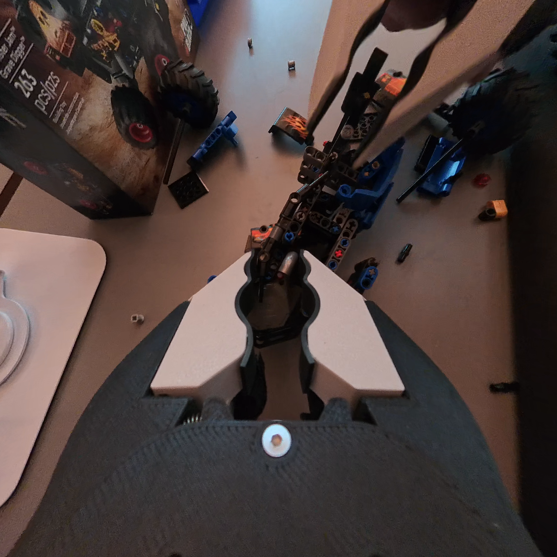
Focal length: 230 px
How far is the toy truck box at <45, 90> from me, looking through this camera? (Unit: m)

0.139 metres

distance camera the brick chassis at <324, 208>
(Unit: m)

0.151 metres

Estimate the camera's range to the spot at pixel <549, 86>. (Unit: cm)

19.3 centimetres

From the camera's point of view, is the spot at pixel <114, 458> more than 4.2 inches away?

No

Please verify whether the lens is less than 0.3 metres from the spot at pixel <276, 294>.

Yes

